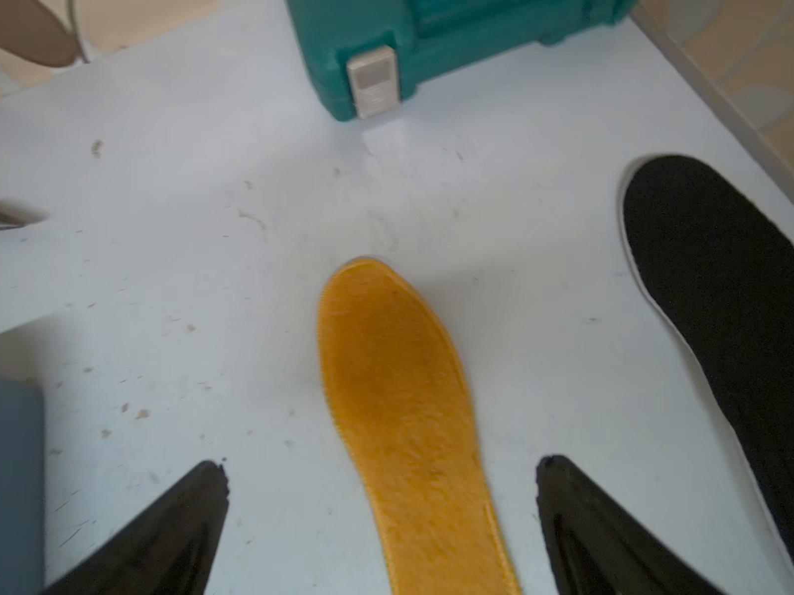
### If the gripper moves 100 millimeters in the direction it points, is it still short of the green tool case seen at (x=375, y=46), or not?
Yep

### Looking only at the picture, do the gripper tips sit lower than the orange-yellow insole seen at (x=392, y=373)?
Yep

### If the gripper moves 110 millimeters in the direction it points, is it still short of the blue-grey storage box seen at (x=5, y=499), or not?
Nope

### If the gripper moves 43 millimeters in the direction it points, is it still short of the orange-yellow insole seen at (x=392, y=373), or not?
Yep

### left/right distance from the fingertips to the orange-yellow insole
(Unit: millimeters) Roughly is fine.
9 millimeters right

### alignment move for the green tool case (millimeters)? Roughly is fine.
2 millimeters left; 125 millimeters up

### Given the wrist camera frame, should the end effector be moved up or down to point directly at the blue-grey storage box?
Down

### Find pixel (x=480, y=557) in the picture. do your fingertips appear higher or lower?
Higher

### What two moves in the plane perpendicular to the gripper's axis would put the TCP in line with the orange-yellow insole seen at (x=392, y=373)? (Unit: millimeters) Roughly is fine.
9 millimeters right; 42 millimeters down

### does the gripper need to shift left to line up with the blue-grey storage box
Yep

